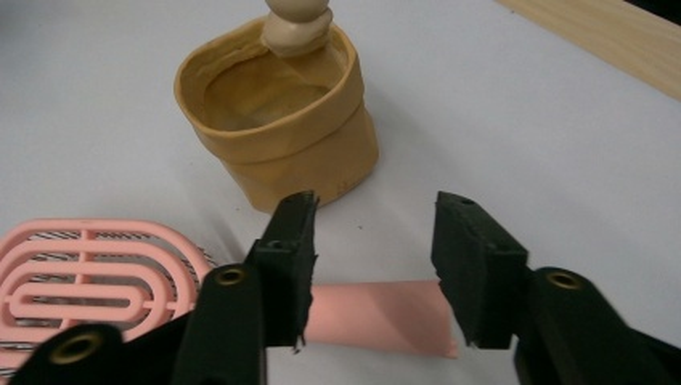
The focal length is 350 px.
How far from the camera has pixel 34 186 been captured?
0.736 ft

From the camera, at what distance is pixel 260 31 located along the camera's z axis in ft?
0.523

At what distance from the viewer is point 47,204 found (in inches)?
8.55

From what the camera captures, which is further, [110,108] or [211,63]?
[110,108]

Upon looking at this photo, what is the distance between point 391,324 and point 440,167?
10.1 cm

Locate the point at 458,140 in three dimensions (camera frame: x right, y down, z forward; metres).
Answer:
(0.072, -0.032, 0.209)

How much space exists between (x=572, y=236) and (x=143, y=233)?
20.8 centimetres

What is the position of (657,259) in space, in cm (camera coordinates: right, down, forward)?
(15.4, 3.2, 16.8)

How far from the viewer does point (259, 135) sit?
0.129m

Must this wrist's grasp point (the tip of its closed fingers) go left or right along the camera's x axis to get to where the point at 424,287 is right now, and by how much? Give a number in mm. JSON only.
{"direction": "right", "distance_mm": 25}

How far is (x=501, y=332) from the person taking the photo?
0.245ft

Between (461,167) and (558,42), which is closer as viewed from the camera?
(461,167)

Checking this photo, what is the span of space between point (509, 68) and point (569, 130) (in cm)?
5.8

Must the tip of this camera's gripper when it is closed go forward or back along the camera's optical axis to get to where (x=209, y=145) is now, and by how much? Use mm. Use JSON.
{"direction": "forward", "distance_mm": 26}

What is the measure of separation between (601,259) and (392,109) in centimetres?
13.9

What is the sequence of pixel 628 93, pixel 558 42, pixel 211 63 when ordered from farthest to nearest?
pixel 558 42
pixel 628 93
pixel 211 63

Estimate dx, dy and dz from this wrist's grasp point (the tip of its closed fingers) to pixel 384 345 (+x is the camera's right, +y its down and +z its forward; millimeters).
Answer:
(9, 53, 27)

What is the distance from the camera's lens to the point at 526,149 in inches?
7.94

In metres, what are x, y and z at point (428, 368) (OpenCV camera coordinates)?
(0.040, 0.078, 0.156)

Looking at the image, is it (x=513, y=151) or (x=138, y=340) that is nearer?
(x=138, y=340)

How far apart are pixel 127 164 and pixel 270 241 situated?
0.643 feet

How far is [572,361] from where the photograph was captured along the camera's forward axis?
4.9 centimetres

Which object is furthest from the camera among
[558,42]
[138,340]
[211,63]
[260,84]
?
[558,42]

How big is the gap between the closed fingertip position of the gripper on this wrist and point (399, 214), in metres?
0.083

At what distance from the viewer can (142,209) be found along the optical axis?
0.209 metres

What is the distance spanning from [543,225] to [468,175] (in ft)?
0.151

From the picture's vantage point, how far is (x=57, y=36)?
0.297 metres
